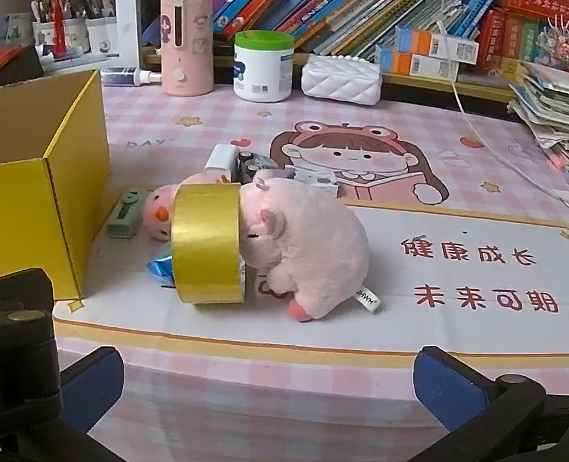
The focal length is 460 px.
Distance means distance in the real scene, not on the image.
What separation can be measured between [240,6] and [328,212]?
64.2 cm

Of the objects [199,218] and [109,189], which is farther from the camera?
[109,189]

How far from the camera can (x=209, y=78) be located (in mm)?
736

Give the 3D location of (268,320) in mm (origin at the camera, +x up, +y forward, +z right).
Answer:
(-65, 336, -12)

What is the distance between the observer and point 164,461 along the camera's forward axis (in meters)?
0.346

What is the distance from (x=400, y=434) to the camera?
0.966ft

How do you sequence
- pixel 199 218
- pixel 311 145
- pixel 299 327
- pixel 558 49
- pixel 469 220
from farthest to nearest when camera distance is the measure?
pixel 558 49 → pixel 311 145 → pixel 469 220 → pixel 299 327 → pixel 199 218

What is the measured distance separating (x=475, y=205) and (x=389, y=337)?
0.805 ft

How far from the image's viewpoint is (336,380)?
29.5 centimetres

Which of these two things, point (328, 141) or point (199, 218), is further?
point (328, 141)

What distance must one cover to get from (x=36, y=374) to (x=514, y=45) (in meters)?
0.999

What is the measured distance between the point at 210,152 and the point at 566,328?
438mm

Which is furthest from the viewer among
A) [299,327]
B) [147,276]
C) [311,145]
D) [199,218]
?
[311,145]

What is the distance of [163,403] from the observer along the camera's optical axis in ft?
1.003

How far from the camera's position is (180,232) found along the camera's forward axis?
0.293 meters

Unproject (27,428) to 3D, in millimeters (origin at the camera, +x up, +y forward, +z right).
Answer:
(-32, 63, -42)

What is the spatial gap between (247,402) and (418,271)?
19.1 cm

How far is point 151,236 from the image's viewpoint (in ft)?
1.341

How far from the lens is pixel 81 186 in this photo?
1.177 ft

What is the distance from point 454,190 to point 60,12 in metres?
0.752

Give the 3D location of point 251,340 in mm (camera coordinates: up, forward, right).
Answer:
(-77, 318, -23)

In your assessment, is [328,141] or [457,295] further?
[328,141]

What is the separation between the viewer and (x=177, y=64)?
699mm
